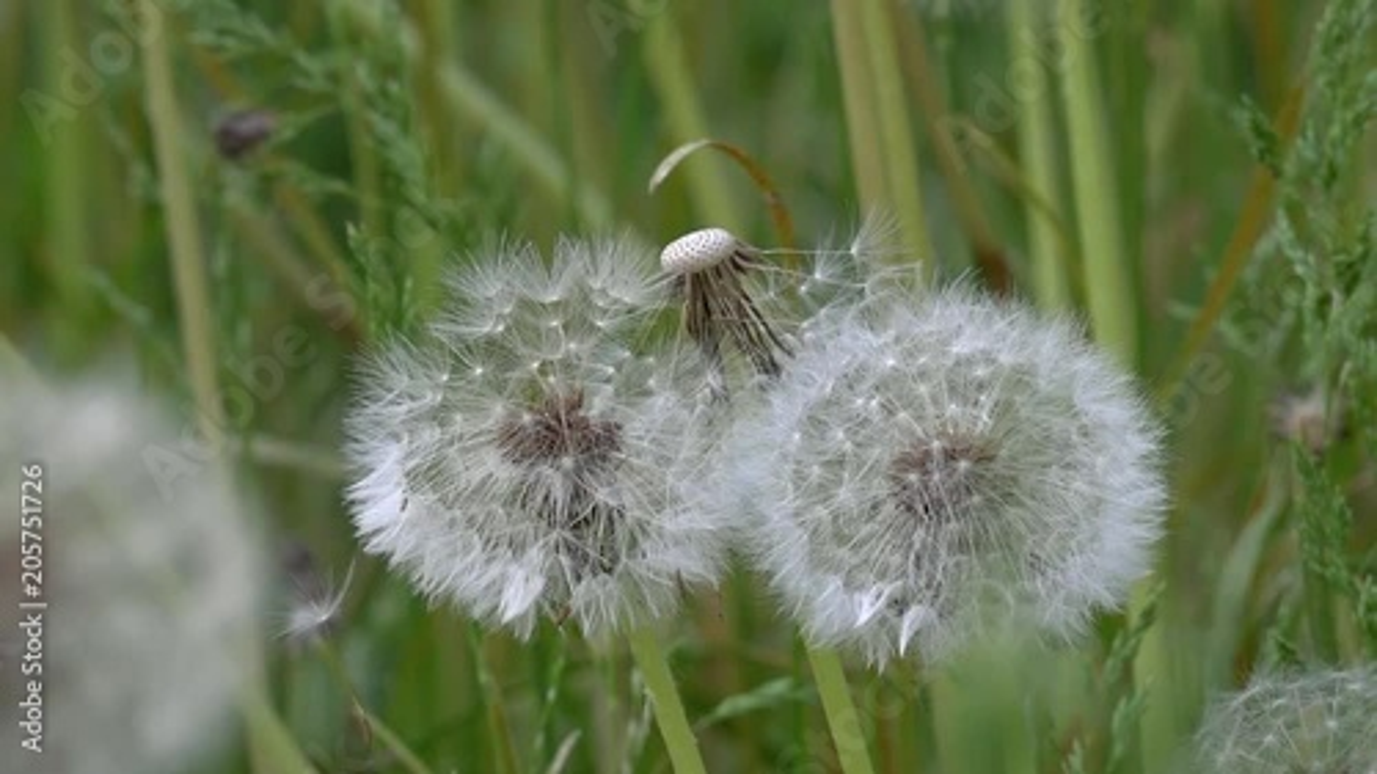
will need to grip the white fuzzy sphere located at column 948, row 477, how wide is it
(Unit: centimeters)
approx. 4.8 cm
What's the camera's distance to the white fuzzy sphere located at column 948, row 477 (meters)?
approx. 0.422 m
